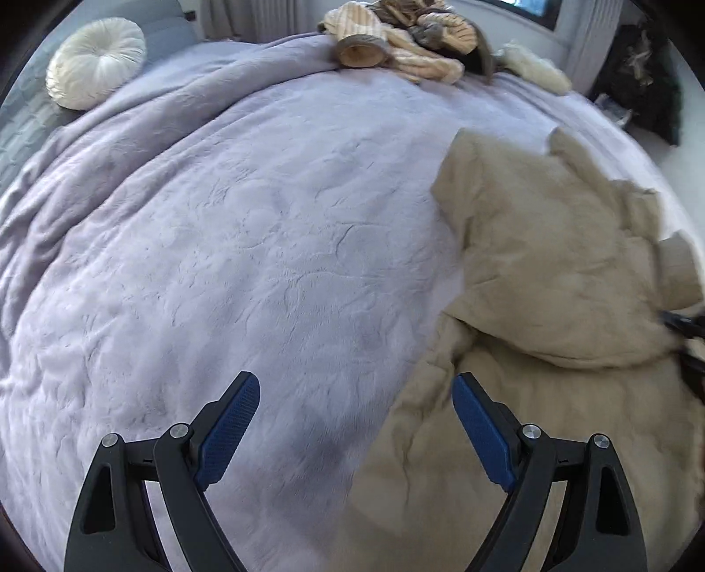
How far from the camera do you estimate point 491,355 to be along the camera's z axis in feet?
0.47

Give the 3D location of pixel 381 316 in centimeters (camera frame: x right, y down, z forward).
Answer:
(1.6, 1.0, 16.8)

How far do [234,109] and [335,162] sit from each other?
0.22m

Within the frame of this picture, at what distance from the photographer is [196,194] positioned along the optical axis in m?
0.22

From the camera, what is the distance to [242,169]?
23.5 cm

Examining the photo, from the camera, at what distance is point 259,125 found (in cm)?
27.6

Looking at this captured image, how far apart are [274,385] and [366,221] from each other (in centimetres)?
13.5

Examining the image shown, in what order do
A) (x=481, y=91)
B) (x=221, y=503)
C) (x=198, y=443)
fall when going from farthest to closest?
(x=481, y=91), (x=221, y=503), (x=198, y=443)

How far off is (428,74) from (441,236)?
435 millimetres

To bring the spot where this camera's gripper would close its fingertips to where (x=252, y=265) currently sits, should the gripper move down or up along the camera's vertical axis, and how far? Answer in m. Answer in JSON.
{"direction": "up", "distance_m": 0.060}

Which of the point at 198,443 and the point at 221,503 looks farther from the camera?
the point at 221,503

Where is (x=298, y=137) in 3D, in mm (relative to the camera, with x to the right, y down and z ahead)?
(-62, -180, 260)

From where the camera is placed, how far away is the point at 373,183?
225 millimetres

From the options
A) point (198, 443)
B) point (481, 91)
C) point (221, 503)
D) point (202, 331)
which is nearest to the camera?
point (198, 443)

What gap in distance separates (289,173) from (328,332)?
159 mm

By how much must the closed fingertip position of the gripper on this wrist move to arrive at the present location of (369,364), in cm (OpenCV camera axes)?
(0.9, 0.2, 2.3)

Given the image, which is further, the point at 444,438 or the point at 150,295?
the point at 150,295

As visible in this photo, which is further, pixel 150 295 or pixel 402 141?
pixel 402 141

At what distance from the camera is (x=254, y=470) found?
0.12 metres

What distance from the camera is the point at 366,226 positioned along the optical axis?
201mm

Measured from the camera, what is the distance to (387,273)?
0.596 ft

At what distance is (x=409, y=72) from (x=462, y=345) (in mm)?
549

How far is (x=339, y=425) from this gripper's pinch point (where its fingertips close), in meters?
0.04

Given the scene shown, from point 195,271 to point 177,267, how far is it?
0.86 inches

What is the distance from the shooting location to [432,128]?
284 mm

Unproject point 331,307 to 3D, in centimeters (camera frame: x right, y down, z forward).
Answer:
(-1.4, 0.4, 16.9)

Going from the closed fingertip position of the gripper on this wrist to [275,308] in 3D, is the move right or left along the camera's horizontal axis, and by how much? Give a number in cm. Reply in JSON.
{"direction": "left", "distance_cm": 5.0}
